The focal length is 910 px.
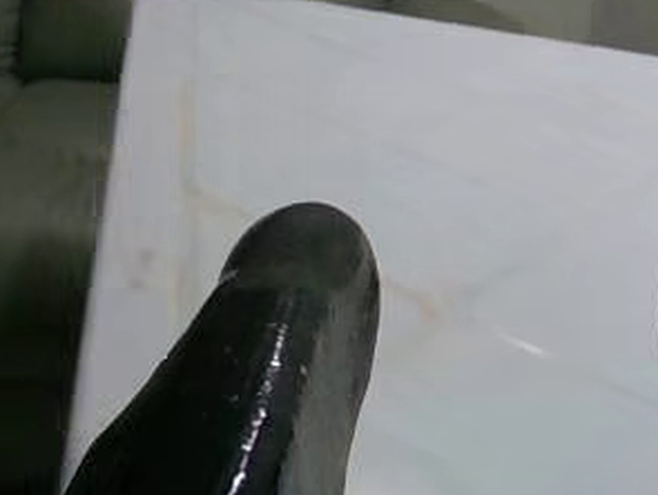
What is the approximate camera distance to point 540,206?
42.8 cm

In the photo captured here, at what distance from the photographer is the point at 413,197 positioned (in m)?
0.41

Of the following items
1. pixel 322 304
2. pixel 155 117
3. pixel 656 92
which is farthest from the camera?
pixel 656 92

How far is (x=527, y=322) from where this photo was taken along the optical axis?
13.24 inches

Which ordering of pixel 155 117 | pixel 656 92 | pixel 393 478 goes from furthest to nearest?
pixel 656 92 > pixel 155 117 > pixel 393 478

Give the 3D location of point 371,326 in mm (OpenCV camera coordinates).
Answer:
(5, 9, 104)

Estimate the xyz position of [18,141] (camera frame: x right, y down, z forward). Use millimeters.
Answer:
(-317, -112, 984)

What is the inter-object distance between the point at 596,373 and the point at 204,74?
11.07 inches

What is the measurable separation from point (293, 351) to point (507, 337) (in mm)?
264

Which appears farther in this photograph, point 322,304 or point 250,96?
point 250,96

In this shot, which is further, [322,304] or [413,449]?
[413,449]

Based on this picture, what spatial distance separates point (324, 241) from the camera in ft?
0.30

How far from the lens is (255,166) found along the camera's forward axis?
41.3 cm

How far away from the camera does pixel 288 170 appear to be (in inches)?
16.33

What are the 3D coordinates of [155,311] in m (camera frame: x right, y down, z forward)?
(-0.055, 0.020, 0.308)

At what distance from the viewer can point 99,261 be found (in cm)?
33.0

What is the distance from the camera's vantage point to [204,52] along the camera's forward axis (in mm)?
530

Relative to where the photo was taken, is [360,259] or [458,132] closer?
[360,259]

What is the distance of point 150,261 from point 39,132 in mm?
733

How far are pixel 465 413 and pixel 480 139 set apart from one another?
0.24 meters

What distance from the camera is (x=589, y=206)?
0.44 meters

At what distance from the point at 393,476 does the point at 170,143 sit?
0.696 ft

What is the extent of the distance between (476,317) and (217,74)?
236 millimetres
